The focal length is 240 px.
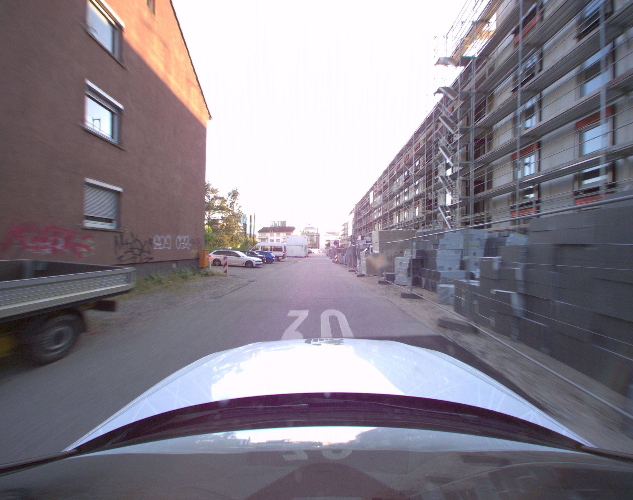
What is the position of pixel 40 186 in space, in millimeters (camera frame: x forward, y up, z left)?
(5641, 1453, 6689)

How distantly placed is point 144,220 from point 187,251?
3253 millimetres

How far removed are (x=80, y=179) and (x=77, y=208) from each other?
0.85 m

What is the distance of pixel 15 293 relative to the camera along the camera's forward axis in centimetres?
285

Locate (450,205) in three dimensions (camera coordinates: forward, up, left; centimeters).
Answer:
(1605, 290, -880)

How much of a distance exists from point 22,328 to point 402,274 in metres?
11.1

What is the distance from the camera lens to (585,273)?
293cm

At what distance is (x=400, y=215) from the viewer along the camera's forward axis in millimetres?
29367

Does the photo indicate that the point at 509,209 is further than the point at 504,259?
Yes

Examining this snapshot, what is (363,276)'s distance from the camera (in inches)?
557

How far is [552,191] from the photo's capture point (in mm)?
10129

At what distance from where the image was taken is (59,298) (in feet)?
10.9

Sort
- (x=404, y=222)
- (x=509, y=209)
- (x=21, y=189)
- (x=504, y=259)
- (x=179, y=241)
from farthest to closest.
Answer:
1. (x=404, y=222)
2. (x=509, y=209)
3. (x=179, y=241)
4. (x=21, y=189)
5. (x=504, y=259)

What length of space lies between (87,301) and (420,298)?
7971 mm

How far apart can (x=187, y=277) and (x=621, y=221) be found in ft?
42.5

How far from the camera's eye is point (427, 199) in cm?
2310

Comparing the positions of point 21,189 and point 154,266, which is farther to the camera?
point 154,266

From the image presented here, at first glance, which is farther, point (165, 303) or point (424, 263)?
point (424, 263)

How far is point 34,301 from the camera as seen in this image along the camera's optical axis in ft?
9.99

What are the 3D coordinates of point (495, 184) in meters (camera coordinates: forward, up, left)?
(13.53, 3.63, -9.94)

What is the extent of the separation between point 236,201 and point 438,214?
6035cm

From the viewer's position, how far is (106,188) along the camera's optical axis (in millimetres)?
7519

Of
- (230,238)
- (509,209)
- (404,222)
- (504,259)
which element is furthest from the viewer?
(230,238)
